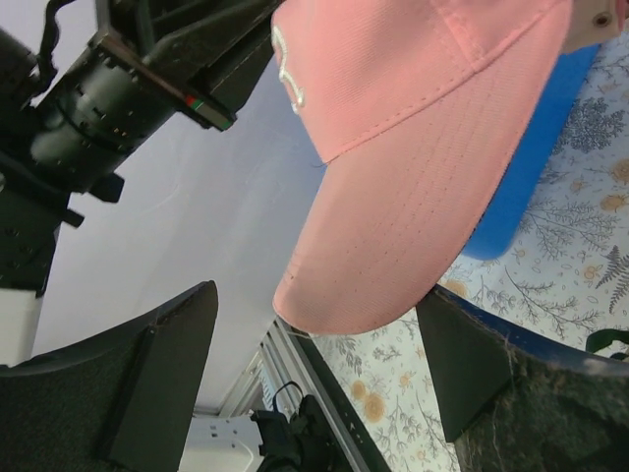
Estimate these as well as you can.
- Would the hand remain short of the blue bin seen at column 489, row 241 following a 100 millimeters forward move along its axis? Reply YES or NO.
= YES
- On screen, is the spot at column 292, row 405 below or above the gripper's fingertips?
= below
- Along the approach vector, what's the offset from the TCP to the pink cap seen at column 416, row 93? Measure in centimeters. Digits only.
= 4.2
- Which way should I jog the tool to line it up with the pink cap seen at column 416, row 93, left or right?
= right
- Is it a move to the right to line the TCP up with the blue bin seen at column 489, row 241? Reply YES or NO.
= YES
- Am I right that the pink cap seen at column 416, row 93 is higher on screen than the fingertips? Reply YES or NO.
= YES
